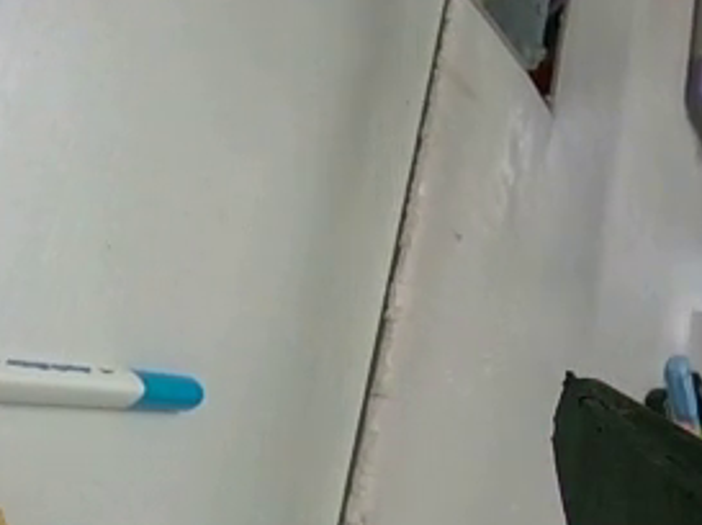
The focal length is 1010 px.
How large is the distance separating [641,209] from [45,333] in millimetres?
549

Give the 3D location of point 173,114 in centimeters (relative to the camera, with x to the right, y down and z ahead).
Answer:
(-6.3, -5.2, 35.6)

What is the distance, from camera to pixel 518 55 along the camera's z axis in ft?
1.902

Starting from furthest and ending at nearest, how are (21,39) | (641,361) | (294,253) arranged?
(641,361) > (294,253) > (21,39)

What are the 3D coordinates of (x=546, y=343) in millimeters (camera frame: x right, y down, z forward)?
(116, 48, 609)

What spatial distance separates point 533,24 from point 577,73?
0.075m

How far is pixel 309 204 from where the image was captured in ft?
1.386

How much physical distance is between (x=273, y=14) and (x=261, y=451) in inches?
6.86

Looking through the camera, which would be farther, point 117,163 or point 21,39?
point 117,163

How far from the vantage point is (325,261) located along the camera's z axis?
1.412 ft

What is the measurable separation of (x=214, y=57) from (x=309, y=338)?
0.122 meters

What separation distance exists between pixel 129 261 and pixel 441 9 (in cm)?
25.4

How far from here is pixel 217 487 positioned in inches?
14.58

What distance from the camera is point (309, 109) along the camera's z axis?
424mm

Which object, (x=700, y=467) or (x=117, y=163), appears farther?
(x=117, y=163)

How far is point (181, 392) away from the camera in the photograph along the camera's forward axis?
34.5cm

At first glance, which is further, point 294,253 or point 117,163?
point 294,253

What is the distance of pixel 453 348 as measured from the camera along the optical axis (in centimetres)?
51.5

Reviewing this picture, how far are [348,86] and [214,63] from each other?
0.089m

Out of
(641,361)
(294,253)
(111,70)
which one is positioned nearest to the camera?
(111,70)

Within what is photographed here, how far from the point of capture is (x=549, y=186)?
2.029ft

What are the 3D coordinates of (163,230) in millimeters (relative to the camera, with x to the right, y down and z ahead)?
(-66, -11, 351)

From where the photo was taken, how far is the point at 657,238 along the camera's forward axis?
0.784m
